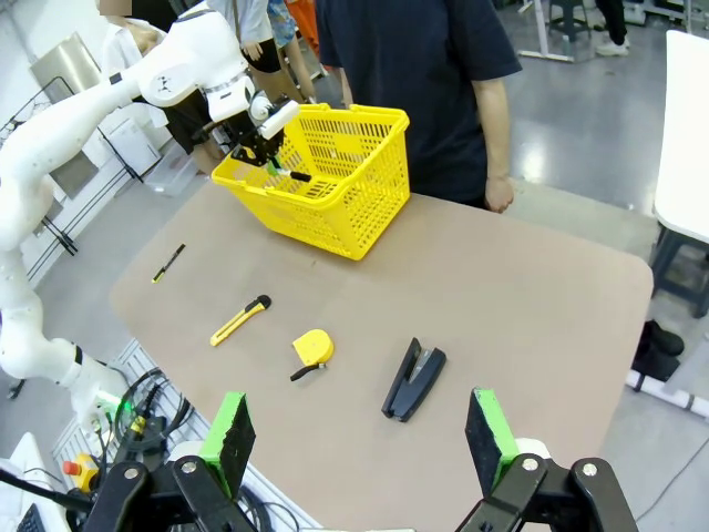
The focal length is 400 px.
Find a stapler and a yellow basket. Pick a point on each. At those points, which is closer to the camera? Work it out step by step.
Stapler: at (422, 365), depth ≈ 57.0 cm
Yellow basket: at (350, 152), depth ≈ 82.7 cm
Comparison: 57.0 < 82.7
Closer to the camera: stapler
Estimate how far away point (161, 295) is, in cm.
90.8
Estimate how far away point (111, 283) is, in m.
2.777
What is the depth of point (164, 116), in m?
2.027
